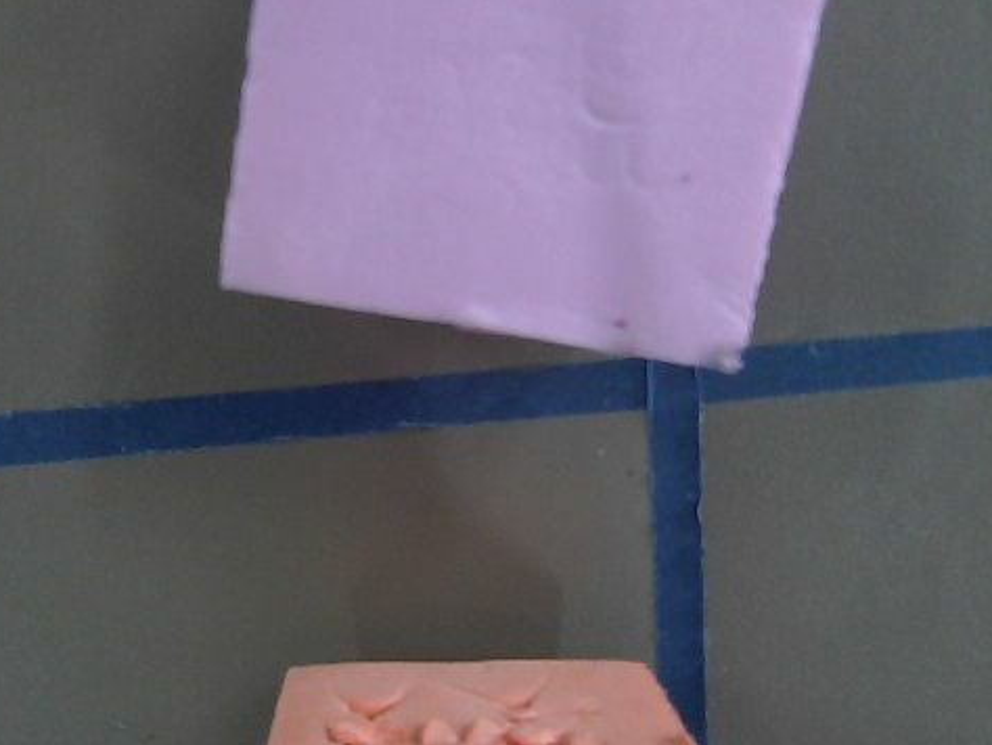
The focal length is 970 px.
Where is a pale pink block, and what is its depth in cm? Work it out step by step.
Location: (534, 38)
Edges: (253, 20), (799, 104)
Span in pixels = √((799 − 253)² + (104 − 20)²) = 552 px
True span ≈ 6.1 cm
Depth = focal length × true span ÷ span in pixels = 970 × 6.1 ÷ 552 = 10.7 cm
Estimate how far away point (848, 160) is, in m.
0.17
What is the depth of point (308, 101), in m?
0.10
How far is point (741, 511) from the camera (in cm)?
18.0
